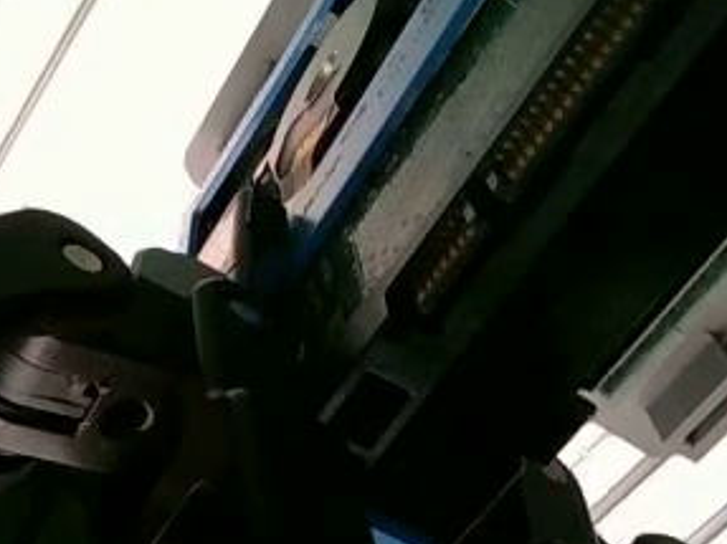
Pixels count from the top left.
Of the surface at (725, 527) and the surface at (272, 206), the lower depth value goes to the surface at (272, 206).
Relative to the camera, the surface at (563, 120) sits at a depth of 114mm.
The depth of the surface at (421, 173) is 130mm.
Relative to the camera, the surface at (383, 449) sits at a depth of 124mm.
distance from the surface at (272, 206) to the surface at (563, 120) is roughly 65mm
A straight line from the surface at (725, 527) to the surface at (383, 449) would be 314mm long.
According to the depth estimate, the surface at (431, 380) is 123mm from the camera.
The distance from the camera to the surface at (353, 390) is 122mm.
